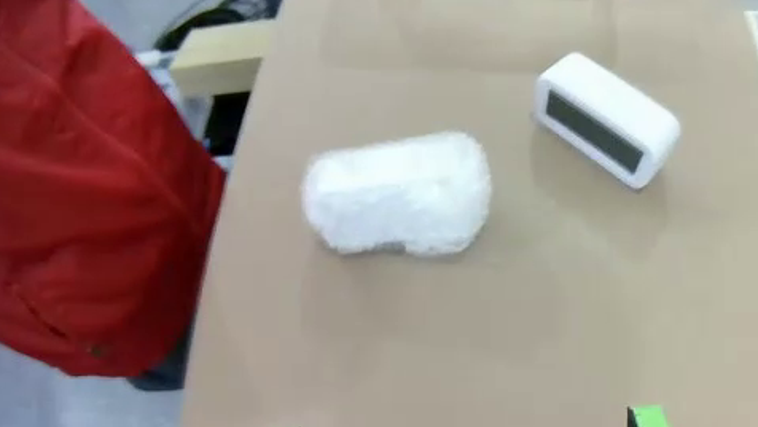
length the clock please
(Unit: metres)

0.136m

